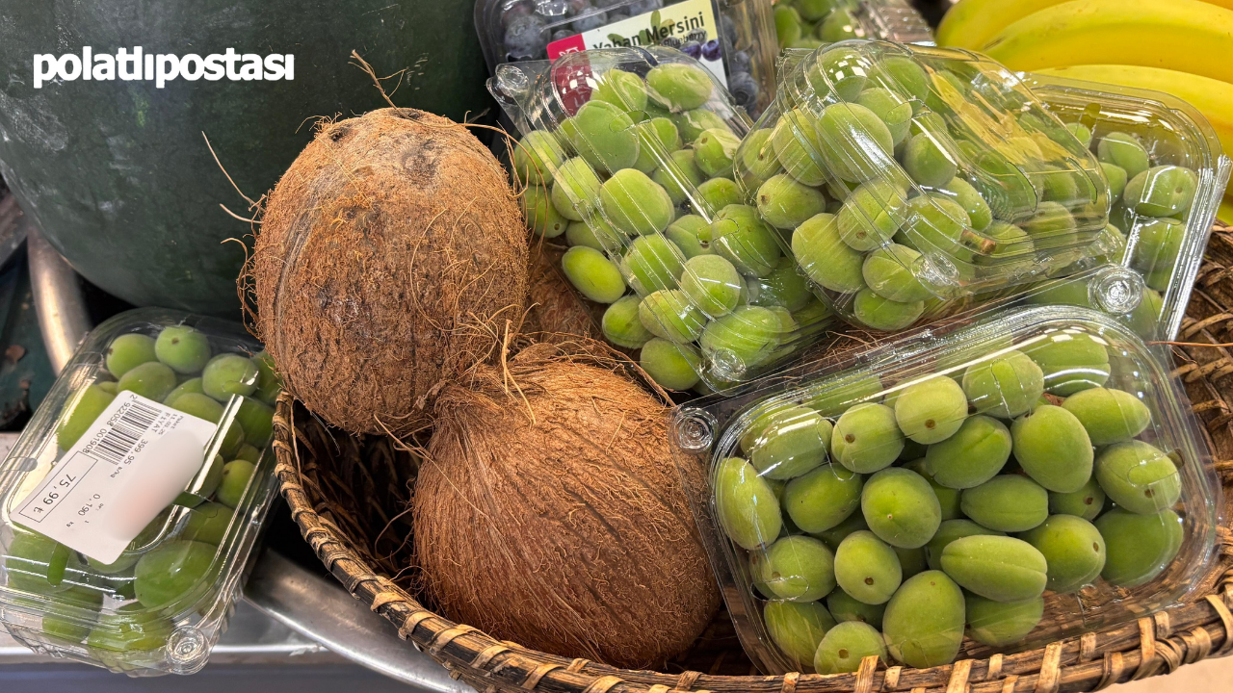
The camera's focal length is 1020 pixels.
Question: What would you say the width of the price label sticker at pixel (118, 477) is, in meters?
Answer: 0.039 meters.

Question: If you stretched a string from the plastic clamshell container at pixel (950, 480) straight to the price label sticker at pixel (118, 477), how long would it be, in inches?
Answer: 11.3 inches.

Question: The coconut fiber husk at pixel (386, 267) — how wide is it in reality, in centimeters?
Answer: 10.6 centimeters.

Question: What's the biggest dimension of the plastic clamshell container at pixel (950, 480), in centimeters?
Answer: 15.3 centimeters.

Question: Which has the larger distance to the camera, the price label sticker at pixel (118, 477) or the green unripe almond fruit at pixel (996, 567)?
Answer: The price label sticker.

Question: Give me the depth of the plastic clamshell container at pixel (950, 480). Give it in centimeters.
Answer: 29.7 centimeters.

